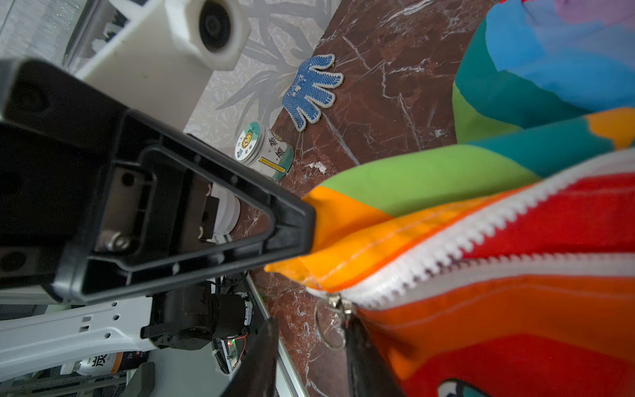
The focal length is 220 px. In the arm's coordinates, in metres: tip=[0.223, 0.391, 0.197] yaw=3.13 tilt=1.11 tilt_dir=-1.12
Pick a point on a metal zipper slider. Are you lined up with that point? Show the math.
Metal zipper slider: pixel (342, 306)
Spot straight below the gripper: (435, 321)
Offset right in the image: about 0.022 m (as if seen from straight overhead; perspective puts the point's pixel left of the landing spot)
Offset up in the image: about 0.007 m
Image right, in the arm's axes = (cos(yaw), sin(yaw)) = (cos(3.13), sin(3.13)) = (-1.000, 0.012)
Image up, in the arm's axes = (-sin(yaw), cos(yaw)) = (-0.012, -1.000)
Move = offset right * image right + offset up * image up = 0.022 * (-1.000, 0.012) + 0.007 * (-0.012, -1.000) = (-0.022, -0.007) m
Target = tip + move = (0.223, 0.391) + (-0.022, -0.007) = (0.201, 0.384) m
Distance to move = sqrt((-0.022)^2 + (-0.007)^2) = 0.023 m
Lined up (within 0.02 m)? 0.023 >= 0.02, so no
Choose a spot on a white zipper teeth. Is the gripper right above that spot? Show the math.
White zipper teeth: pixel (433, 255)
Spot straight below the gripper: (435, 321)
Offset right in the image: about 0.057 m
Offset up in the image: about 0.018 m
Image right, in the arm's axes = (cos(yaw), sin(yaw)) = (cos(3.13), sin(3.13)) = (-1.000, 0.012)
Image up, in the arm's axes = (-sin(yaw), cos(yaw)) = (-0.012, -1.000)
Move = offset right * image right + offset up * image up = 0.057 * (-1.000, 0.012) + 0.018 * (-0.012, -1.000) = (-0.057, -0.017) m
Target = tip + move = (0.223, 0.391) + (-0.057, -0.017) = (0.166, 0.374) m
Distance to move = sqrt((-0.057)^2 + (-0.017)^2) = 0.059 m
Lined up (within 0.02 m)? 0.059 >= 0.02, so no
